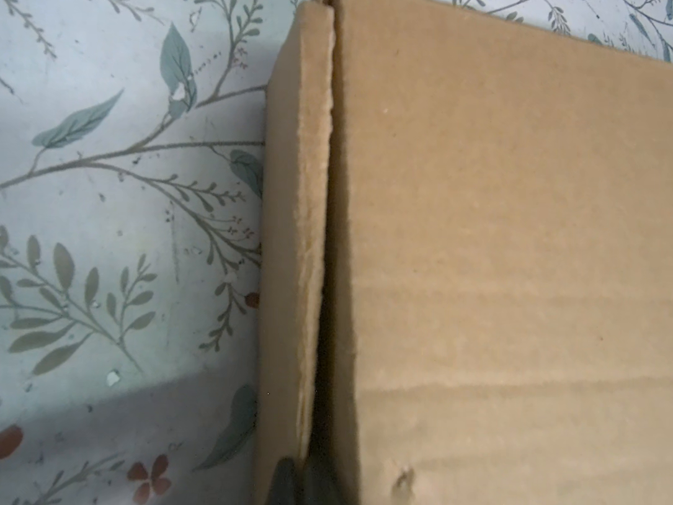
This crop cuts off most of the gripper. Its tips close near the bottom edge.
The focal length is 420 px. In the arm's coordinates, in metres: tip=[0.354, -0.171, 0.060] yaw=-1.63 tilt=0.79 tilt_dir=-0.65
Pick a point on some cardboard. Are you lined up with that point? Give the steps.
Cardboard: pixel (601, 425)
Going straight down, the gripper lands at: (223, 436)
Offset right in the picture: about 0.074 m
Offset up in the picture: about 0.008 m
Picture right, in the arm's axes = (cos(yaw), sin(yaw)) = (cos(-1.63), sin(-1.63)) = (-0.059, -0.998)
Picture up, in the arm's axes = (-sin(yaw), cos(yaw)) = (0.998, -0.059)
Move = offset right * picture right + offset up * picture up = 0.074 * (-0.059, -0.998) + 0.008 * (0.998, -0.059) = (0.004, -0.074) m
Target = tip + move = (0.354, -0.171) + (0.004, -0.074) = (0.358, -0.245) m
Length of the move = sqrt(0.004^2 + (-0.074)^2) = 0.074 m
Lined up (within 0.02 m)? 0.074 >= 0.02, so no
